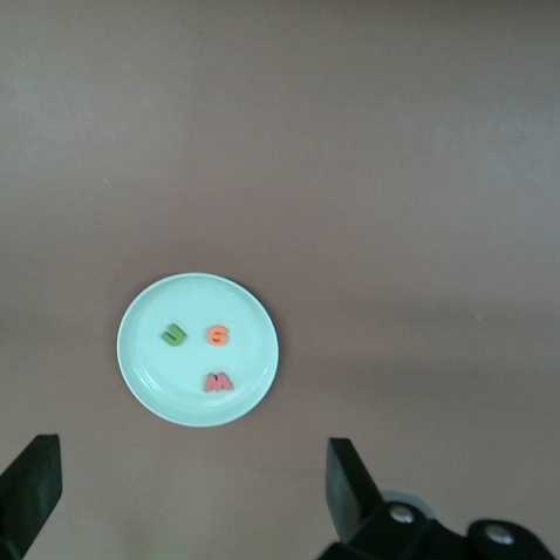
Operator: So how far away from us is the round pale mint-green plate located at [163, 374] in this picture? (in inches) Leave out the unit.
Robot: 23.0
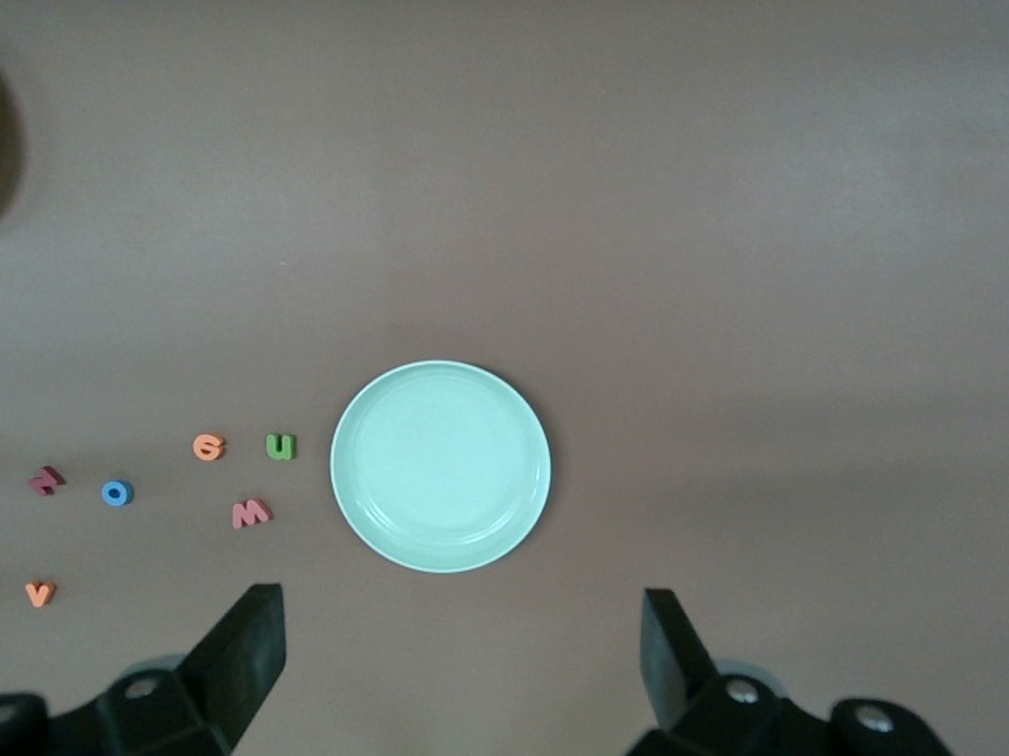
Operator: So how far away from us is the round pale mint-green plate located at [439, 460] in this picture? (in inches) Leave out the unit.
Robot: 22.3
